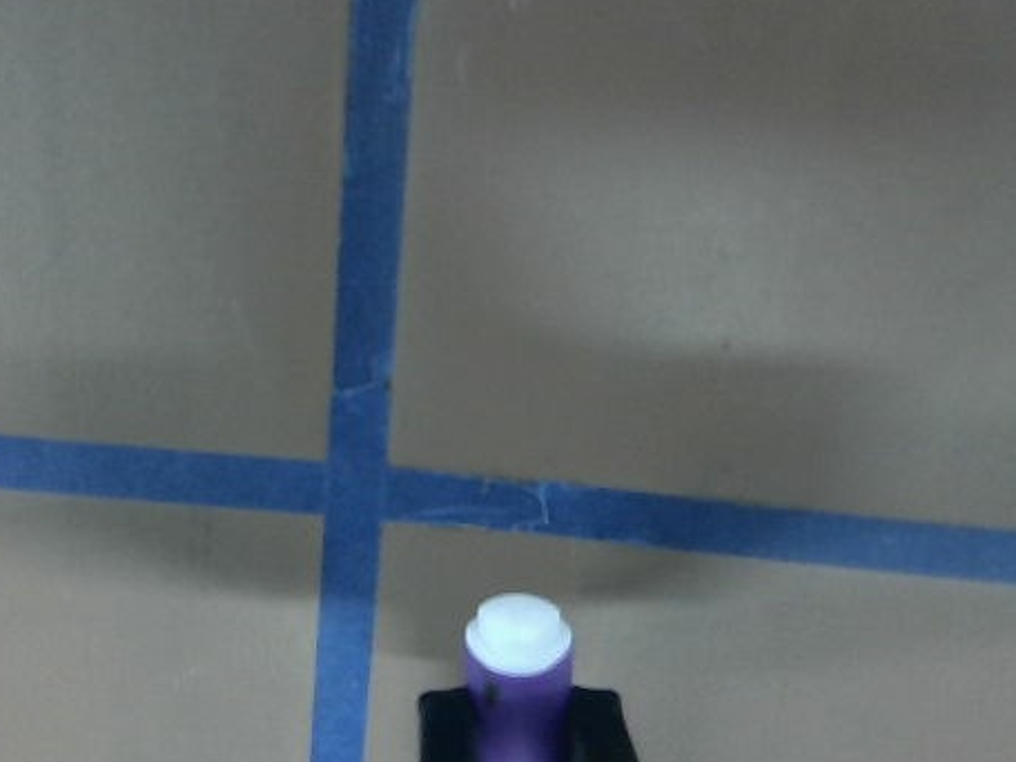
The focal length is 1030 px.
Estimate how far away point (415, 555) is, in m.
0.181
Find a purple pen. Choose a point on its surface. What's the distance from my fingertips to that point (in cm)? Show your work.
Where the fingertips would meet: at (518, 755), depth ≈ 16.0 cm
Purple pen: at (518, 638), depth ≈ 14.8 cm
Forward = object depth - fingertip depth = 14.8 - 16.0 = -1.2 cm
Right of the fingertips ≈ -0.1 cm
Down from the fingertips ≈ -2.1 cm
Distance = √(forward² + right² + down²) = √((-1.2)² + (-0.1)² + (-2.1)²) = 2.4 cm
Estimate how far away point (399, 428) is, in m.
0.174
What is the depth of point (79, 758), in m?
0.197
